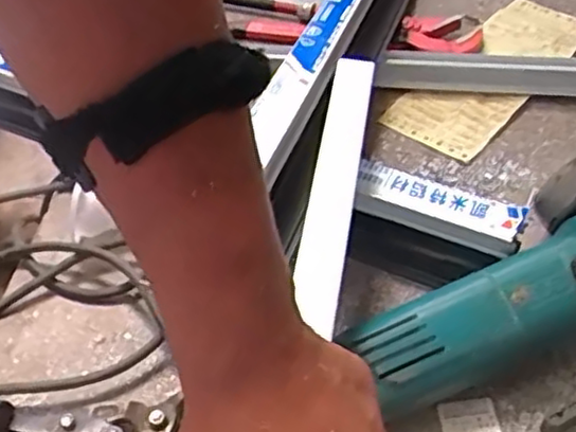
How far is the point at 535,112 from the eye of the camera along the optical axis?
0.586 metres

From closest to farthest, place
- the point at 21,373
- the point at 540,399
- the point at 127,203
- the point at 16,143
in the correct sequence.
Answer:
1. the point at 127,203
2. the point at 540,399
3. the point at 21,373
4. the point at 16,143

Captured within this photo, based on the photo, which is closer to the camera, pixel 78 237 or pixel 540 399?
pixel 540 399

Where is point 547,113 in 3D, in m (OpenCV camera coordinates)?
(0.208, -0.082, 0.581)

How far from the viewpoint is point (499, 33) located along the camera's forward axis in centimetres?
65.7

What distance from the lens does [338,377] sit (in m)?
0.302

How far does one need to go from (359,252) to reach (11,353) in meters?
0.244

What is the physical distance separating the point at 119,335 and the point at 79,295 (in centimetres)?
4.5

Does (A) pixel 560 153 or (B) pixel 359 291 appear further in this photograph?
(A) pixel 560 153

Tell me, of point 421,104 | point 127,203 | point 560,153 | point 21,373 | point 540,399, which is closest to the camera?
point 127,203

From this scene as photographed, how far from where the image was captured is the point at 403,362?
0.411 metres

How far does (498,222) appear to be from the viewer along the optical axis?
0.452 meters

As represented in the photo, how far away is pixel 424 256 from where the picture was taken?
48.2 centimetres

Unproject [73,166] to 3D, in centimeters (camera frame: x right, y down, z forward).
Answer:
(-8.0, -1.8, 27.4)

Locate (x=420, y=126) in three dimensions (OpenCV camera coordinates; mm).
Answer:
(108, -73, 591)

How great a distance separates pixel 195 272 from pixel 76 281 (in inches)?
11.80

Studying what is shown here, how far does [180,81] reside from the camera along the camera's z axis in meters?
0.240

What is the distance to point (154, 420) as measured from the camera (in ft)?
1.402

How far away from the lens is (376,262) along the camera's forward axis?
506mm

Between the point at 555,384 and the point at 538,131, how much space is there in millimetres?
217

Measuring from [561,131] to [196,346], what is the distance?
1.345 feet

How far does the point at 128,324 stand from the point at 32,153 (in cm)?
64.3
